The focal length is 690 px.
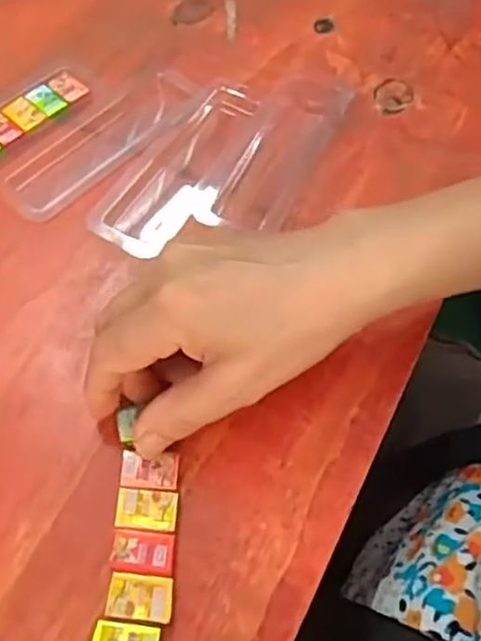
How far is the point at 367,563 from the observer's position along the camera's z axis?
1.331 feet

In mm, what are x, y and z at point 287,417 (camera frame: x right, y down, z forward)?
(21, 44, 333)

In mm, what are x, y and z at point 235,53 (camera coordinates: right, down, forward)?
(-5, -179, 452)

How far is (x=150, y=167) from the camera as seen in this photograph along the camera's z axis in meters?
0.39

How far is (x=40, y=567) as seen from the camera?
29.4 cm

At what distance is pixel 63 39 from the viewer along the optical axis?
17.24 inches

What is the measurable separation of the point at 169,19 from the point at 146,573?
0.35 meters

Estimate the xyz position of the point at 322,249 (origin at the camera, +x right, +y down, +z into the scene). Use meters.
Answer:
(0.032, -0.030, 0.282)

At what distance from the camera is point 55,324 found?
1.146 feet

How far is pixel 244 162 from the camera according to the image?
1.317 feet

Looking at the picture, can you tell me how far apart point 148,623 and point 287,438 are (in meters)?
0.10

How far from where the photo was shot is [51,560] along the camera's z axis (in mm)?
295

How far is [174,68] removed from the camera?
1.433 feet

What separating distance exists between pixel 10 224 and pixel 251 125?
15.3 centimetres

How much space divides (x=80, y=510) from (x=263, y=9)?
1.158 ft

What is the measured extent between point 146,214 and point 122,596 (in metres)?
0.19

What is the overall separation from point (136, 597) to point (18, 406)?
0.337 ft

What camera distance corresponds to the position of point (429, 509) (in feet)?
1.28
